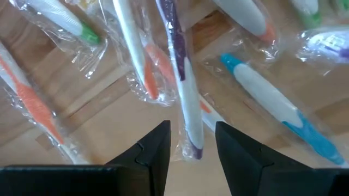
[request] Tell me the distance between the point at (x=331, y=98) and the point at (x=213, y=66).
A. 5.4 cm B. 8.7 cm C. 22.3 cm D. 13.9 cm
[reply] B.
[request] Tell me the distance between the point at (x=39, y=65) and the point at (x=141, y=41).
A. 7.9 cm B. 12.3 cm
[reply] A.
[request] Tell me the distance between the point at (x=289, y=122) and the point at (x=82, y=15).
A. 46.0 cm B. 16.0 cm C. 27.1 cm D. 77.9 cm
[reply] B.
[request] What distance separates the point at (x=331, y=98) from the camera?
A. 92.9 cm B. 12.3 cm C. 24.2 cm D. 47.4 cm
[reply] B.
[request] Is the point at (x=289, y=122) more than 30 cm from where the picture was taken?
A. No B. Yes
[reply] A.
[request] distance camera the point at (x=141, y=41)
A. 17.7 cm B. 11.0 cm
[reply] B.
